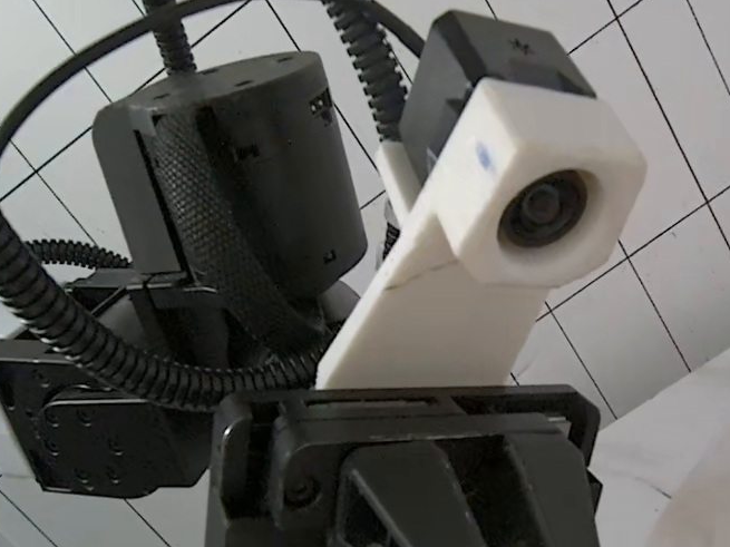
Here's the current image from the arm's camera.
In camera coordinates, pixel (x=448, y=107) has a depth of 153mm.
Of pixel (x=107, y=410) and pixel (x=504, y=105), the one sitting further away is pixel (x=107, y=410).
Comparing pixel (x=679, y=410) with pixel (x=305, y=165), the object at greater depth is pixel (x=679, y=410).
